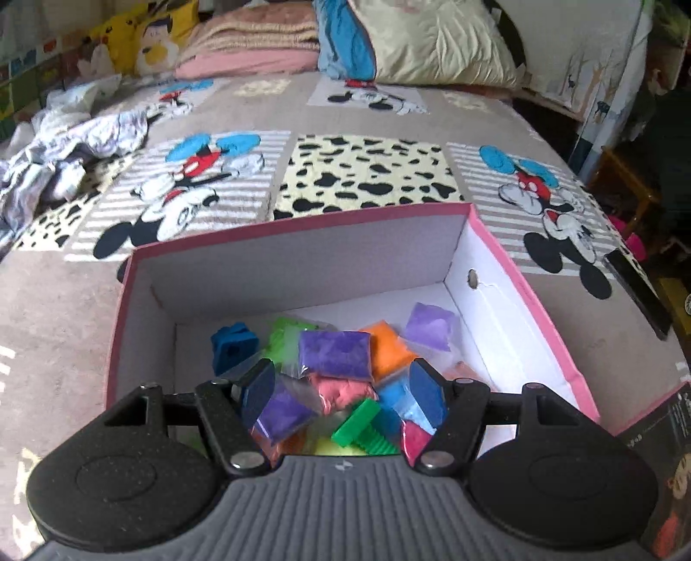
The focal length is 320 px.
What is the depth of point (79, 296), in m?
0.302
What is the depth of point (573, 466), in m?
0.047
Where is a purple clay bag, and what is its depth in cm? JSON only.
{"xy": [337, 353], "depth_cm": 24.5}
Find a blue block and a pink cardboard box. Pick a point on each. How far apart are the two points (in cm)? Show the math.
Blue block: pixel (233, 350), depth ≈ 24.6 cm
Pink cardboard box: pixel (302, 225), depth ≈ 23.5 cm
Difference across the image ≈ 11.2 cm
Depth difference = 24.6 - 23.5 = 1.1 cm
Straight-line distance = sqrt(difference across the image^2 + depth difference^2) = sqrt(11.2^2 + 1.1^2) = 11.3 cm
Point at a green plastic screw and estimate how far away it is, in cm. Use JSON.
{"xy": [358, 427], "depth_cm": 20.6}
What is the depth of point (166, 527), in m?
0.037
